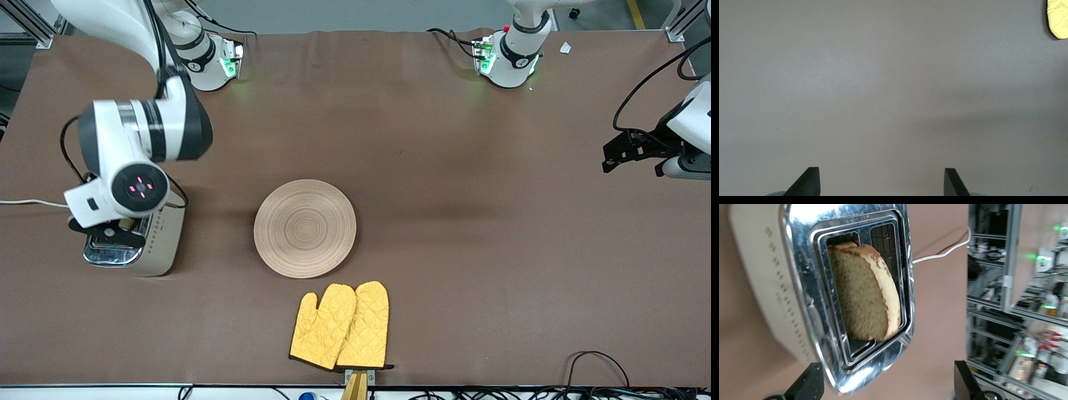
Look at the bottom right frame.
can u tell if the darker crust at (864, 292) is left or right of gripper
Left.
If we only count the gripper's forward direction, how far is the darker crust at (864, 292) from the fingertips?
Around 2.3 in.
